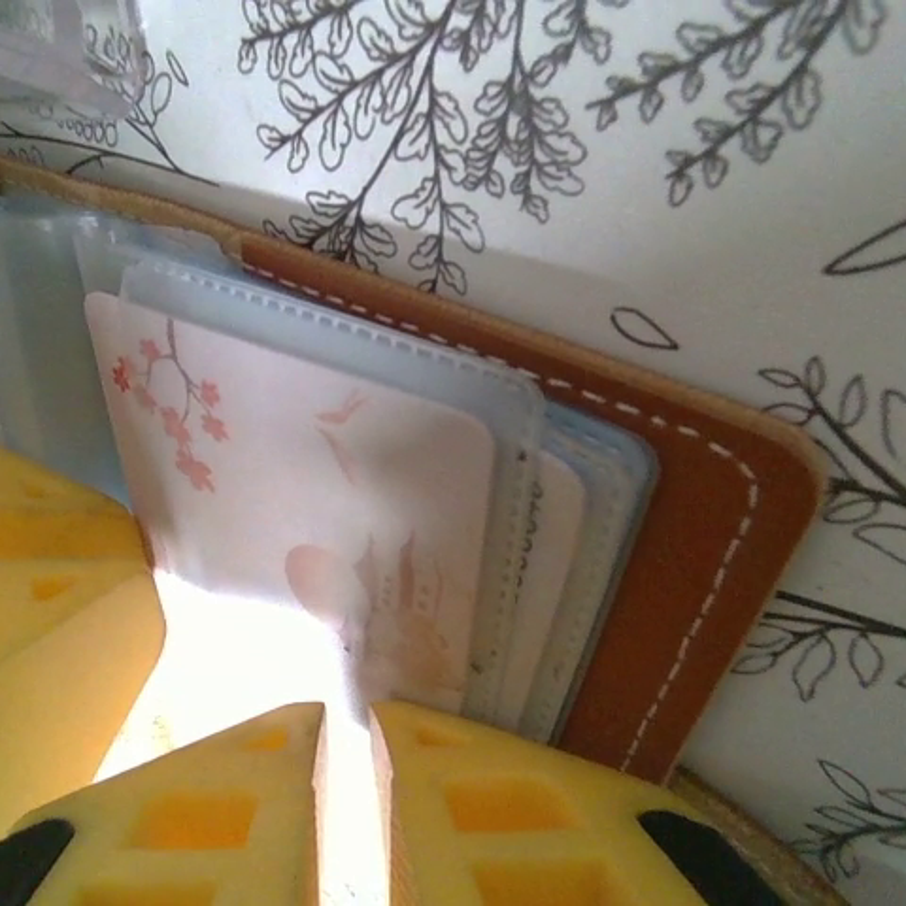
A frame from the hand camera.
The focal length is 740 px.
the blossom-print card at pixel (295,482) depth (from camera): 8 cm.
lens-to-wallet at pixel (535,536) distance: 7 cm.
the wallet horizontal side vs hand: Right.
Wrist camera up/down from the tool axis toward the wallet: Up.
